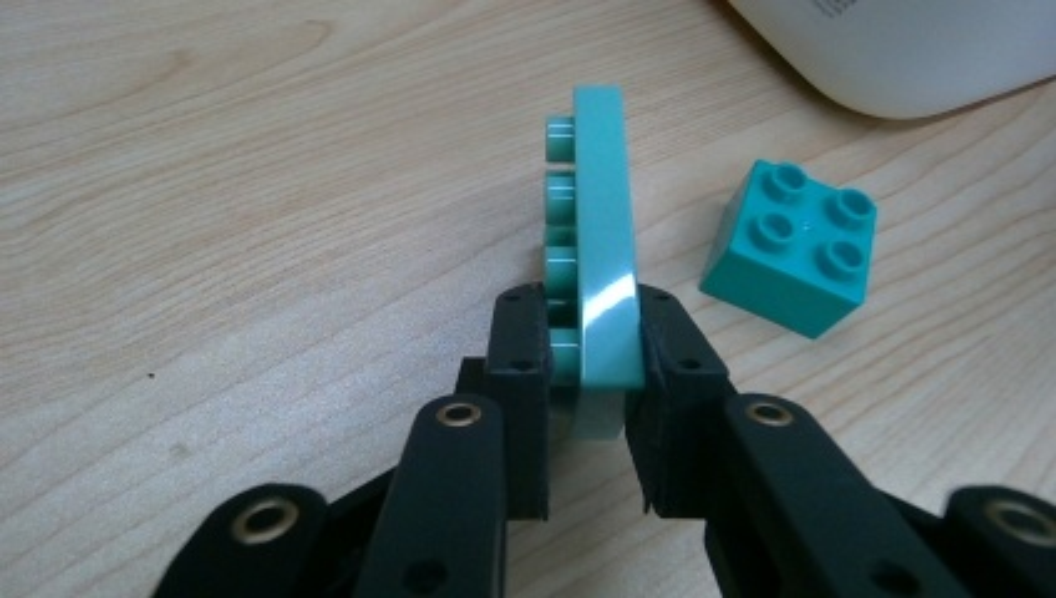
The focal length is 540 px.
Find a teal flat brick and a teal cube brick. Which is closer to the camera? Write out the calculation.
Teal flat brick: pixel (603, 262), depth ≈ 8.4 cm
Teal cube brick: pixel (790, 247), depth ≈ 12.3 cm
Compare the depths: 8.4 < 12.3
Closer to the camera: teal flat brick
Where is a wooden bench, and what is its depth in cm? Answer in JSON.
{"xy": [250, 188], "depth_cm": 13.8}
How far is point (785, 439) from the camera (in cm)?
6.4
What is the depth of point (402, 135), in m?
0.15
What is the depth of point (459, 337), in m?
0.12
